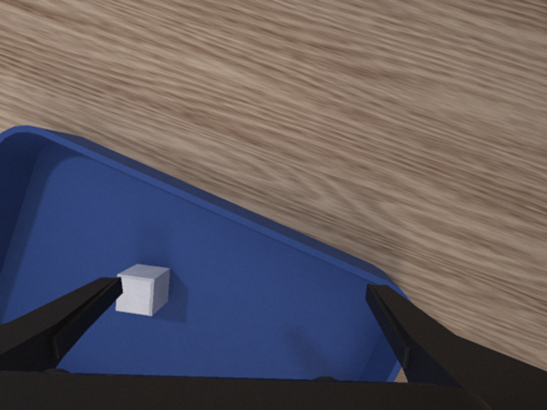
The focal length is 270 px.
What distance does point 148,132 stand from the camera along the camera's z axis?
0.593ft

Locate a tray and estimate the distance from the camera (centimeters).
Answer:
[209,256], 18.1 centimeters

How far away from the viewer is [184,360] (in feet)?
0.62

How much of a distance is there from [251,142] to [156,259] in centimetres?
10.1

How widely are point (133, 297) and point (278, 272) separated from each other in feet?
0.29

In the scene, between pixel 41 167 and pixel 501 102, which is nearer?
pixel 501 102

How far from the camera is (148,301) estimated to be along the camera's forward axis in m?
0.16

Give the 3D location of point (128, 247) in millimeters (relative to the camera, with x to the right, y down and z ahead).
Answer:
(-98, 29, 186)

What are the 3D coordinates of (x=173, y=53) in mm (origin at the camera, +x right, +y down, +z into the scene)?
(-64, -97, 175)

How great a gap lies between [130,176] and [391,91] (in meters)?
0.17

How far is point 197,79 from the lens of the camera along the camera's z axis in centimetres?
17.5

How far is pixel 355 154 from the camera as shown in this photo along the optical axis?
170 millimetres

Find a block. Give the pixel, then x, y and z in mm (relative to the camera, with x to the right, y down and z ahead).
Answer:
[144, 289], at (-77, 50, 163)

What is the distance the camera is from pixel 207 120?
0.18 metres

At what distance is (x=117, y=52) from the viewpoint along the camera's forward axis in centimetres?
17.8

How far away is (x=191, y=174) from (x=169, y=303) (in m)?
0.09

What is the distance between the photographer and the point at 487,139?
0.16m
